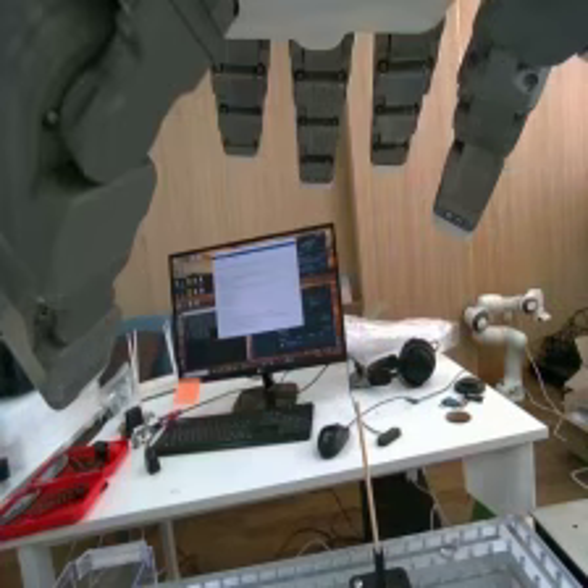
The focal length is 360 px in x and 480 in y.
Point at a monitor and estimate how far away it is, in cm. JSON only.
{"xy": [258, 303], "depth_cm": 112.2}
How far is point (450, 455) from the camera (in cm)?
76.8
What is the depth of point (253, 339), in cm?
112.1
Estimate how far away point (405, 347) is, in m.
1.088
